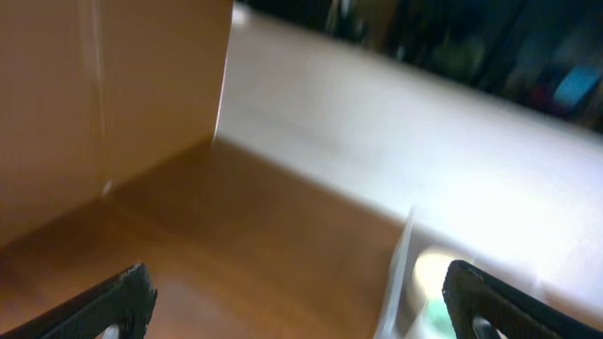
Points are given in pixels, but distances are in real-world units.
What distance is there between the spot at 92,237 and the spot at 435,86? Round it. 80 cm.
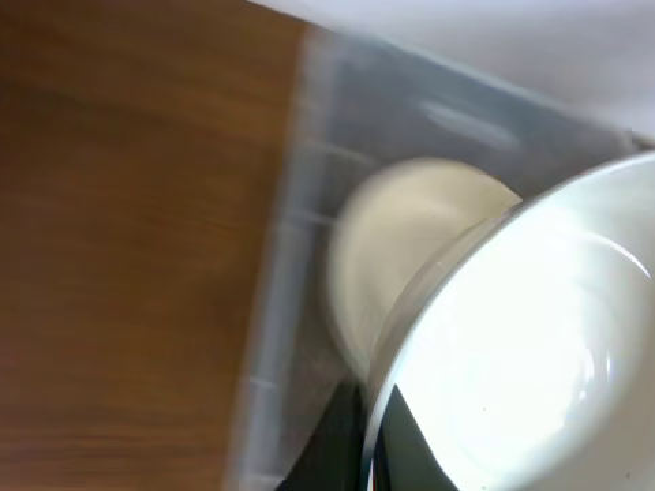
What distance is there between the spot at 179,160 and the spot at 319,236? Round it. 13 cm.
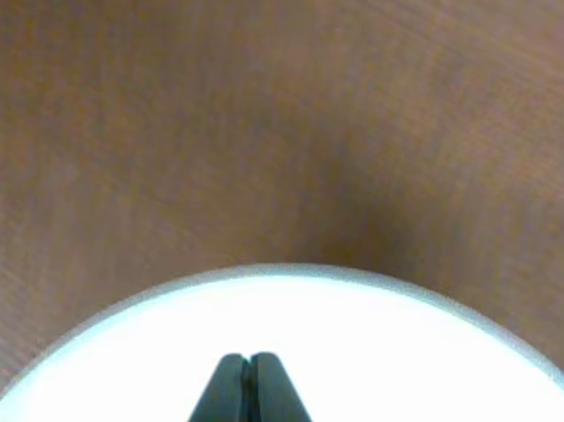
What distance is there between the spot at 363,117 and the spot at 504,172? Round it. 4 cm.
